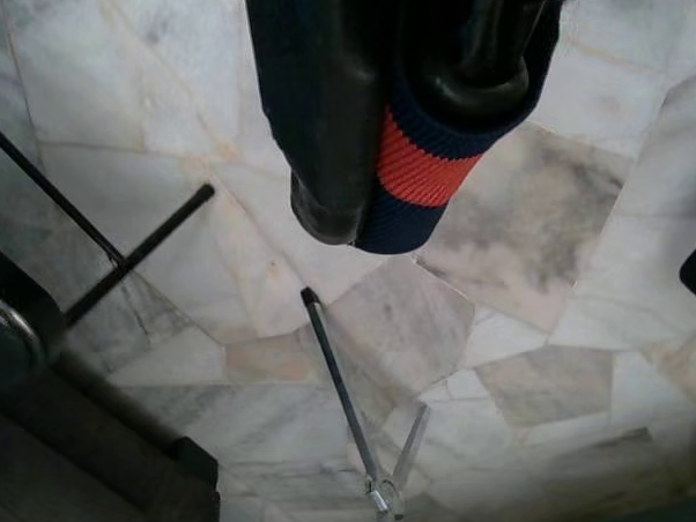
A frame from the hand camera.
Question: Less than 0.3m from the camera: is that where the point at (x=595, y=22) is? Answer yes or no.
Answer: No.

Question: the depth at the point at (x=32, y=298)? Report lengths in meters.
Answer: I'd say 0.426m.

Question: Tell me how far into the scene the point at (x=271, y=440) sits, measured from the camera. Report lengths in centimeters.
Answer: Approximately 107.6cm.

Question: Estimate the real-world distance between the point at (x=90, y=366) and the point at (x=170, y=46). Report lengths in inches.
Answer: That's roughly 26.2in.

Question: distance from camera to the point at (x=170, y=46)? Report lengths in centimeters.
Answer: Somewhere near 64.7cm.

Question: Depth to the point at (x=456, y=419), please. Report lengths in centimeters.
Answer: 103.4cm, roughly.

